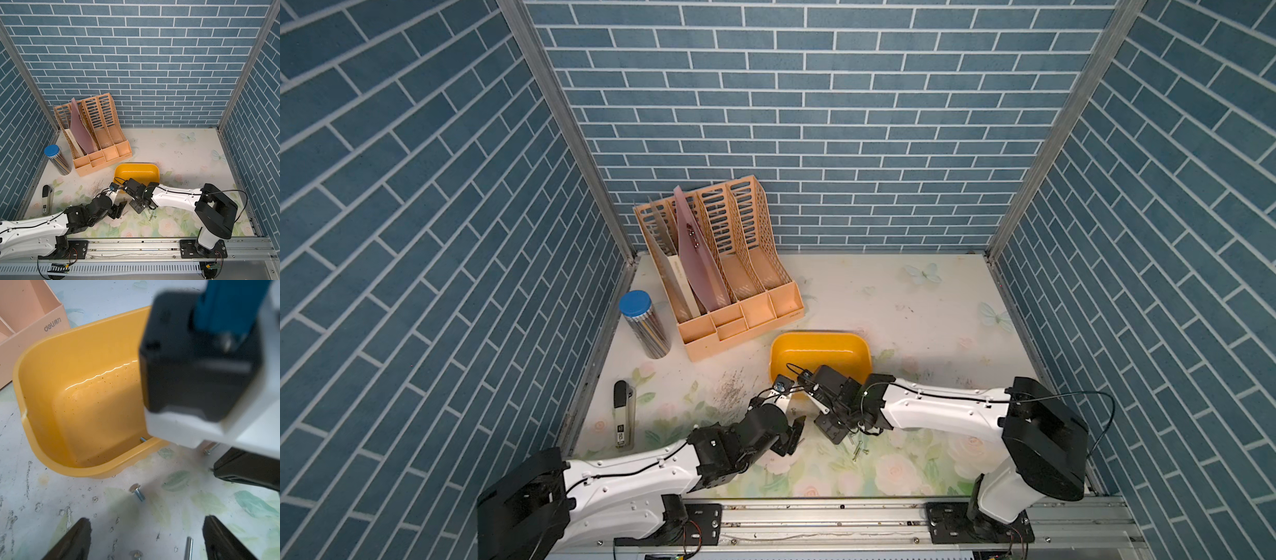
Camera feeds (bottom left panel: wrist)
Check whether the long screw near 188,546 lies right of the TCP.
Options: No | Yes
Yes
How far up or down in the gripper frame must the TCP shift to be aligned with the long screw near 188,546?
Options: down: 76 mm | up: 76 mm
down: 76 mm
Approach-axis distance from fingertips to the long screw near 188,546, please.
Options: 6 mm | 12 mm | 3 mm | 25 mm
25 mm
